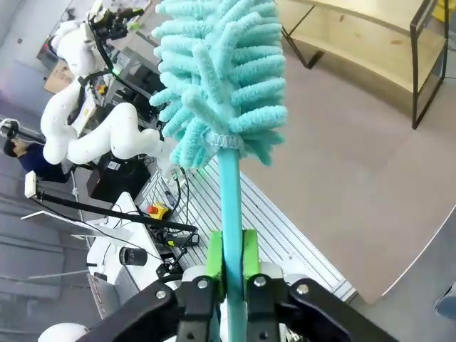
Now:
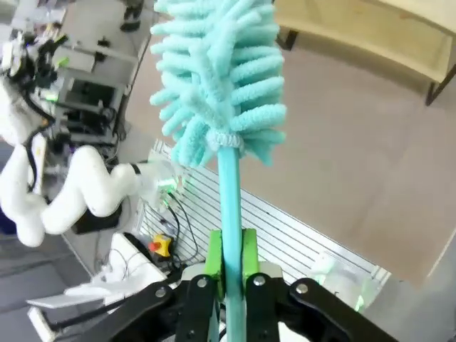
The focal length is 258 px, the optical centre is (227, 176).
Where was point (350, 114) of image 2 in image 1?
[342, 124]
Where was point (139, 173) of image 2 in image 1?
[162, 140]
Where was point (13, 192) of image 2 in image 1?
[56, 113]
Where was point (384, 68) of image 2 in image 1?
[381, 93]
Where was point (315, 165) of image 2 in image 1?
[302, 161]
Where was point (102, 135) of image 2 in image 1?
[148, 122]
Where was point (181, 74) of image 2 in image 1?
moved
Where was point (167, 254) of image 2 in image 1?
[160, 219]
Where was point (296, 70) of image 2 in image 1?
[309, 84]
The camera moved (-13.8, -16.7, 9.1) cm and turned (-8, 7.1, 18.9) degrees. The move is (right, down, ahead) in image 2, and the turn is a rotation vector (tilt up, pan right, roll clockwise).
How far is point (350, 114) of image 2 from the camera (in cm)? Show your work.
In image 1: (342, 124)
Lens distortion: too large to triangulate
Depth ≈ 57.1 cm
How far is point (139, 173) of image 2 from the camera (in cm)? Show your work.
In image 1: (162, 140)
Lens distortion: small
Without the rotation = (162, 140) rotated by (8, -7.1, -18.9) degrees = (110, 131)
Shift in y = 131 - 173 = -42 px
Pixels from centre = 131 - 176 = -45 px
Depth = (focal length × move down - pixels from centre × move ahead) / shift = (258 × (-16.7) - (-45) × 9.1) / (-42) = (-4308.6 - (-409.5)) / (-42) = -3899.1 / (-42) = 92.8 cm
